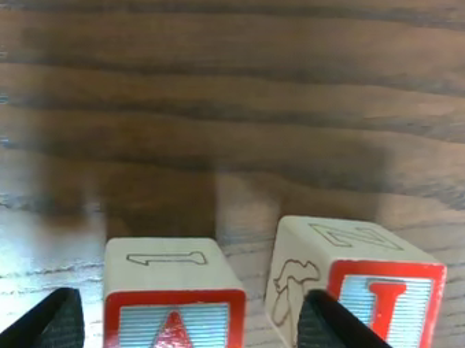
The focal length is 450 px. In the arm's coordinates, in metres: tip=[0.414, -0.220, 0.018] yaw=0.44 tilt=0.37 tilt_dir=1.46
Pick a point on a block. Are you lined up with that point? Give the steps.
Block: pixel (173, 308)
Spot straight below the gripper: (182, 311)
Error right in the image ≈ -0.003 m
Error up in the image ≈ 0.003 m
Image right, in the arm's axes = (cos(yaw), sin(yaw)) = (cos(0.44), sin(0.44)) = (0.905, 0.426)
Image up, in the arm's axes = (-sin(yaw), cos(yaw)) = (-0.426, 0.905)
Move = error right · image right + error up · image up = -0.003 · (0.905, 0.426) + 0.003 · (-0.426, 0.905) = (-0.004, 0.001) m
Target = tip + move = (0.414, -0.220) + (-0.004, 0.001) = (0.410, -0.219) m
Length of the move = √((-0.004)² + 0.001²) = 0.004 m
Lined up (within 0.02 m)? 0.004 < 0.02, so yes
